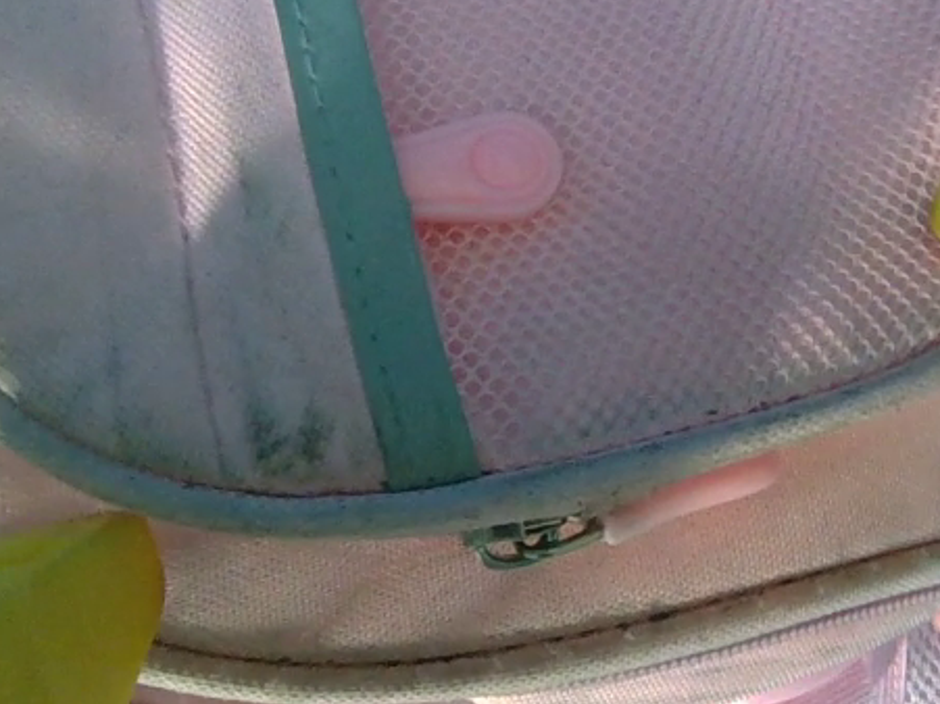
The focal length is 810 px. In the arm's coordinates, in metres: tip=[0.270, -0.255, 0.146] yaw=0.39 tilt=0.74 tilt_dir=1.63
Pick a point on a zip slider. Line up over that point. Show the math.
Zip slider: pixel (536, 544)
Where the gripper would land: (547, 557)
Offset right in the image ≈ -0.001 m
Offset up in the image ≈ 0.002 m
Image right, in the arm's axes = (cos(yaw), sin(yaw)) = (cos(0.39), sin(0.39)) = (0.925, 0.380)
Image up, in the arm's axes = (-sin(yaw), cos(yaw)) = (-0.380, 0.925)
Move = offset right · image right + offset up · image up = -0.001 · (0.925, 0.380) + 0.002 · (-0.380, 0.925) = (-0.002, 0.001) m
Goal = tip + move = (0.270, -0.255) + (-0.002, 0.001) = (0.268, -0.254) m
Length of the move = √((-0.002)² + 0.001²) = 0.002 m
Lined up before moving (within 0.02 m)? 0.002 < 0.02, so yes
